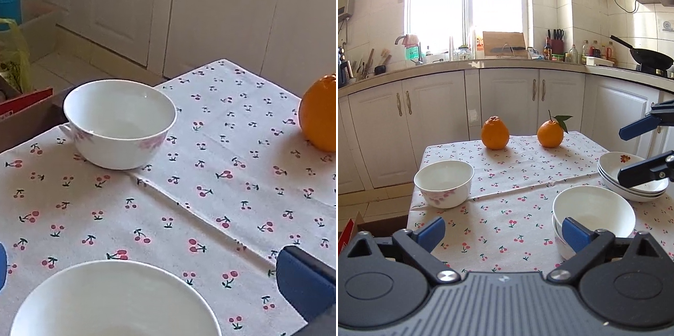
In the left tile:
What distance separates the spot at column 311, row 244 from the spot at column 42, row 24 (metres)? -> I get 1.63 m.
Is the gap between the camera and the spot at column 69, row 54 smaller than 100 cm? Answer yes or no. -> No
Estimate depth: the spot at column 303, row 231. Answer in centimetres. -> Close to 39 cm.
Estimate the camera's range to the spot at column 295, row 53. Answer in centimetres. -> Maybe 116 cm.
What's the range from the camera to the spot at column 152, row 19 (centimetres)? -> About 145 cm.
